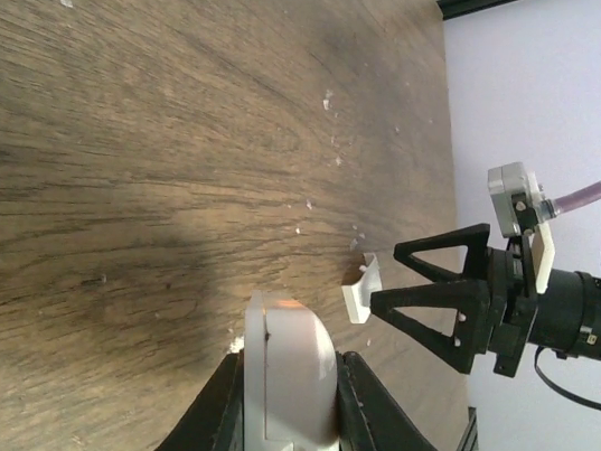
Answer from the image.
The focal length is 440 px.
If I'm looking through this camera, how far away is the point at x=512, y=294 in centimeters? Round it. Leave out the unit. 29
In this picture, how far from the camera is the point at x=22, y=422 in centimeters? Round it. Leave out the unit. 13
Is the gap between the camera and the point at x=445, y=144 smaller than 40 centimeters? No.
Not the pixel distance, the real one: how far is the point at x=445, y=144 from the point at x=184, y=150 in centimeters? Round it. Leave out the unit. 61
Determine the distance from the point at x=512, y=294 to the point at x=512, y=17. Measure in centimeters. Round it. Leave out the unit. 67
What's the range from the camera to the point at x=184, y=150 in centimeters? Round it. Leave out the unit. 19
